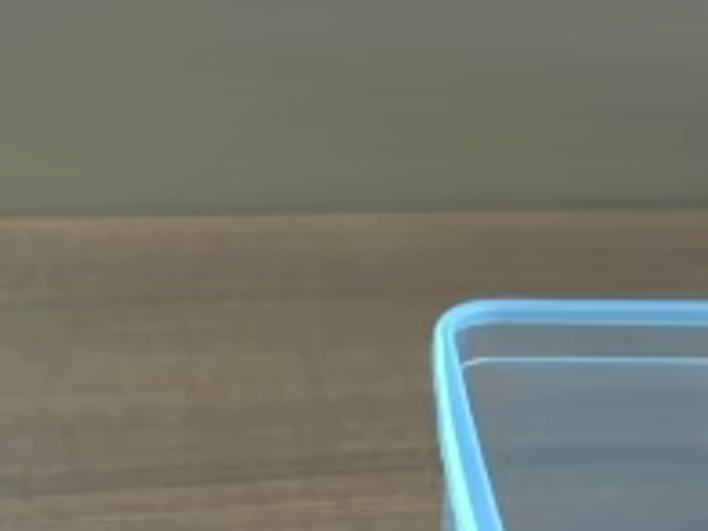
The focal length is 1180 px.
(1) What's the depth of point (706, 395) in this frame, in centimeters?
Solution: 33.8
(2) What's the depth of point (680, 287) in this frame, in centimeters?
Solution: 57.1
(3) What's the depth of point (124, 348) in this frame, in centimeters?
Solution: 49.3
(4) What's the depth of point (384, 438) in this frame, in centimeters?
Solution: 44.3
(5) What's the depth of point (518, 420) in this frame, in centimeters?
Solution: 33.2
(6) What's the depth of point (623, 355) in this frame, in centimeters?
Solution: 32.9
